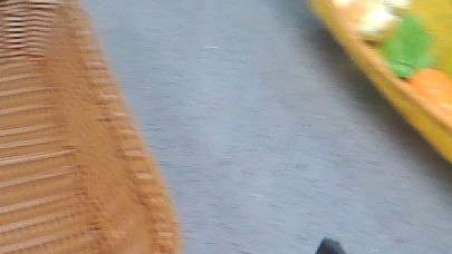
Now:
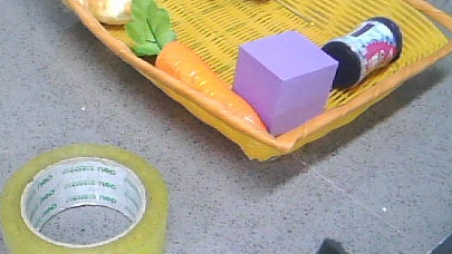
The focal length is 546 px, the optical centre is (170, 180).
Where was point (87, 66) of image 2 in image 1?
[325, 76]
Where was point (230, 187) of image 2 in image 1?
out of view
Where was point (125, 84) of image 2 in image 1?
[362, 101]
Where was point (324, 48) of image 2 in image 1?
out of view
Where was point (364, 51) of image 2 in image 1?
out of view
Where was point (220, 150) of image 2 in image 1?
out of view
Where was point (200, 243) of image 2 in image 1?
out of view
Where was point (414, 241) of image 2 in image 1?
out of view
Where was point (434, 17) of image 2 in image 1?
out of view
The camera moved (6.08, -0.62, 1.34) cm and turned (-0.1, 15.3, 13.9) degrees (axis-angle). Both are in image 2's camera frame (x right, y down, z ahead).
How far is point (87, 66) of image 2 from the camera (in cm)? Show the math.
Same point in image 1: (325, 76)
Lens distortion: small
With the camera's turn undone = (325, 76) rotated by (0.1, -15.3, -13.9) degrees = (148, 63)
Disparity in x = 148 - 87 = 61 px
Pixels from centre = 148 - 170 = -22 px
Depth = (focal length * move right - pixels from centre * move ahead) / disparity = (546 * 6.08 - (-22) * 1.34) / 61 = (3319.68 - (-29.48)) / 61 = 3349.16 / 61 = 54.9 cm
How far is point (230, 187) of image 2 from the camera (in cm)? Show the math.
Same point in image 1: out of view, so can't triangulate
Depth by eye ~ 44.2 cm
